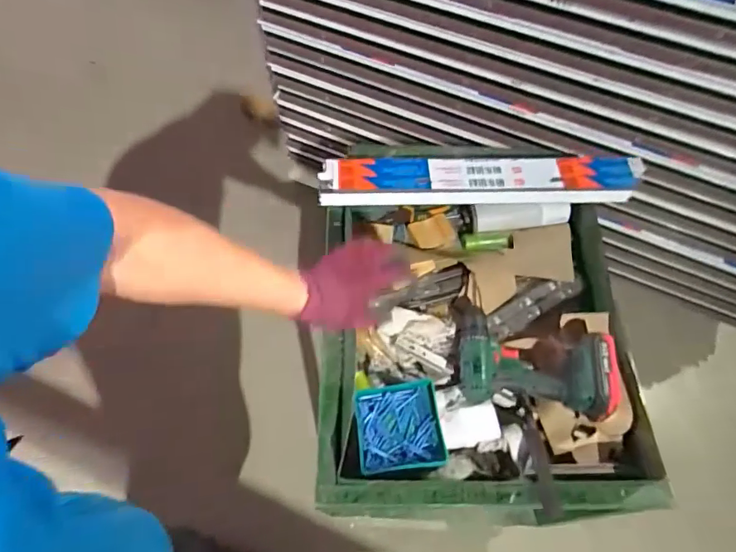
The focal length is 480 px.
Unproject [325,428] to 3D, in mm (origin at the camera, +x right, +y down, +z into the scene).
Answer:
(-68, 244, 767)

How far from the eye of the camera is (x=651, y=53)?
1008mm

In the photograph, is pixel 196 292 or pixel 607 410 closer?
pixel 196 292

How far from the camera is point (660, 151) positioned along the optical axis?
1159 millimetres

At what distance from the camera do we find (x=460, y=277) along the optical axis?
0.890m

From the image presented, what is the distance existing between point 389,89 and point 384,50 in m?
0.110

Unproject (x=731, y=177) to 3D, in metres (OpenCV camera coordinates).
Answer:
(0.852, -0.230, 1.126)

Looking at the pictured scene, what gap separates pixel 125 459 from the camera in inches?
51.78

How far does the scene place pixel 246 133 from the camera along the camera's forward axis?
2.026m

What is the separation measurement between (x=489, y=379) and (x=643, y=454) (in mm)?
249

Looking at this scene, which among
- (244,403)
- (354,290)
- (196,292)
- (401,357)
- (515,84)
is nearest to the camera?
(196,292)

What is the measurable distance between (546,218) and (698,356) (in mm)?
1027

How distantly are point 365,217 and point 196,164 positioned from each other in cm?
140.1

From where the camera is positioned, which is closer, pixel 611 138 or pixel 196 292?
pixel 196 292

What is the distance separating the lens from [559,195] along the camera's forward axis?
34.88 inches

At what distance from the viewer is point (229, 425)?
140.3cm

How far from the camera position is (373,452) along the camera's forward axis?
70.8cm

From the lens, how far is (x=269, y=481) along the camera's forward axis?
53.74 inches

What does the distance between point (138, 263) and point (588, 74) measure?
1.071 meters

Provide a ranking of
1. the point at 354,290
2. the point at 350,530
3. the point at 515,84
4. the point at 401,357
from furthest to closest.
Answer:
1. the point at 350,530
2. the point at 515,84
3. the point at 401,357
4. the point at 354,290

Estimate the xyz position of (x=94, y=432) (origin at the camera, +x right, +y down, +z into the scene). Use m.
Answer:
(-0.752, 0.430, 1.324)

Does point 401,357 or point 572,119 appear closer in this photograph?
point 401,357

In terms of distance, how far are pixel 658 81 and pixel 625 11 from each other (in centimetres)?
18.6
